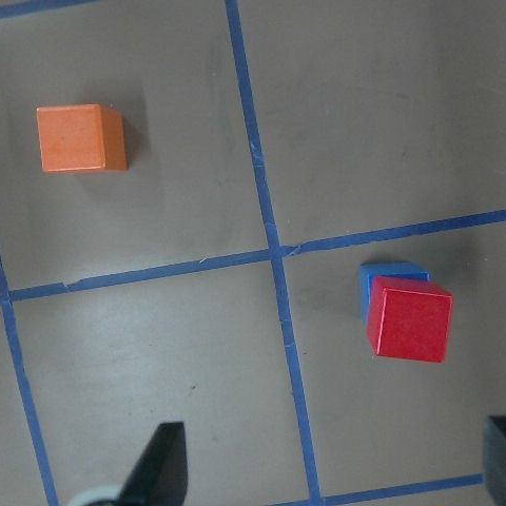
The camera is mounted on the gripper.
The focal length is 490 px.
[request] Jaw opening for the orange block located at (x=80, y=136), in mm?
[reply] Roughly 62 millimetres.
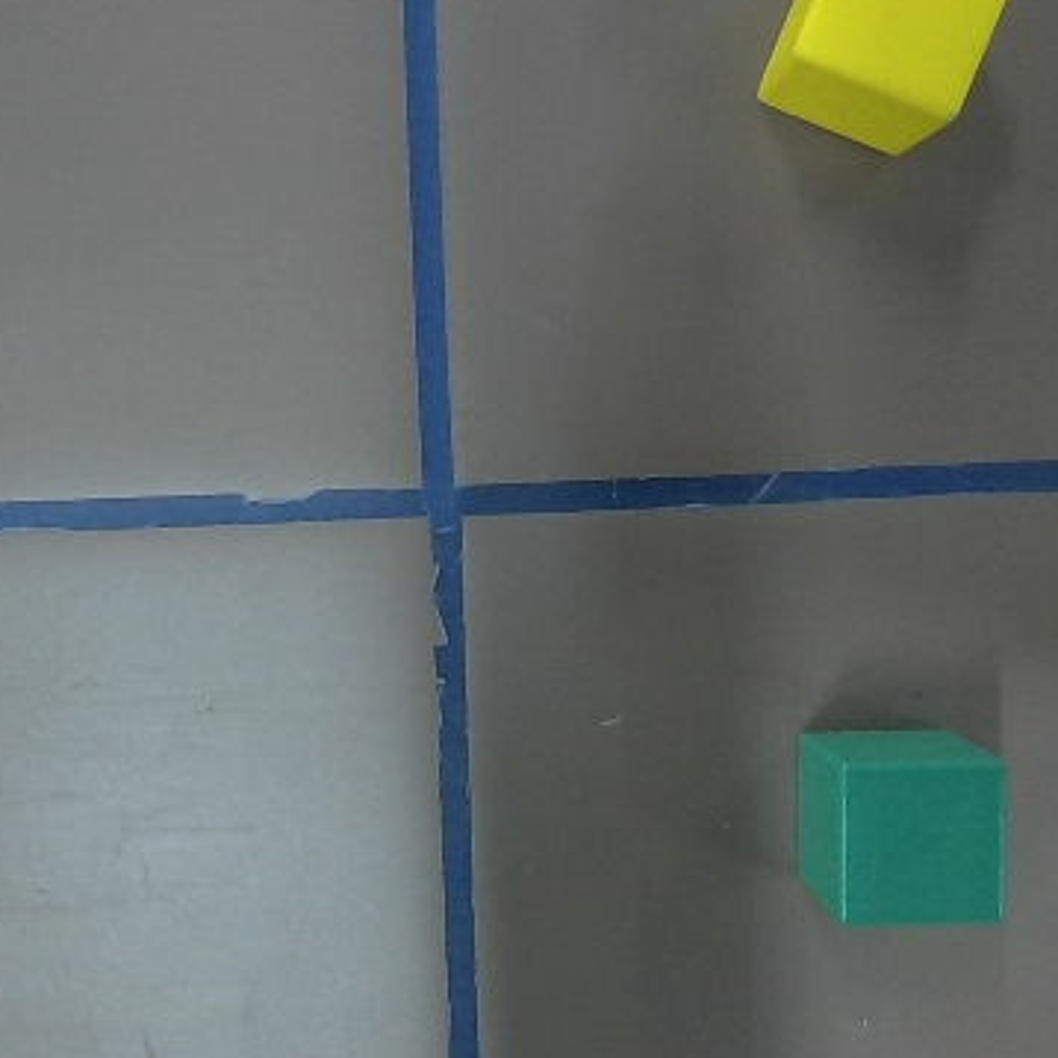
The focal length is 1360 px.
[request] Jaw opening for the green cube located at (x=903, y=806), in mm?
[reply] Roughly 62 millimetres.
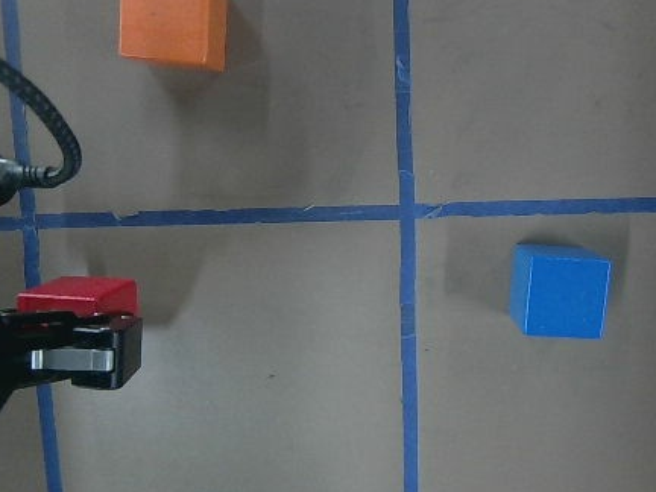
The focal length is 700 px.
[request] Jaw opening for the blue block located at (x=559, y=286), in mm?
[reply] Roughly 58 millimetres.
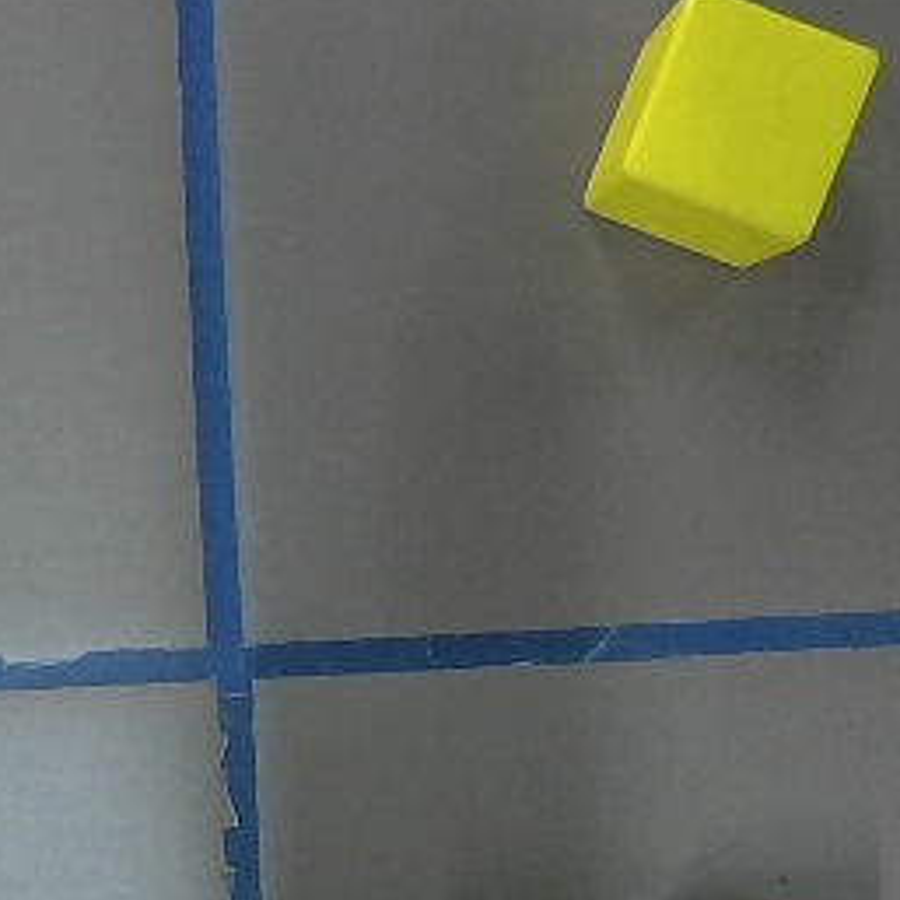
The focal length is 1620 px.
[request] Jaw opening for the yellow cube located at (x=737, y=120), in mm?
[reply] Roughly 53 millimetres.
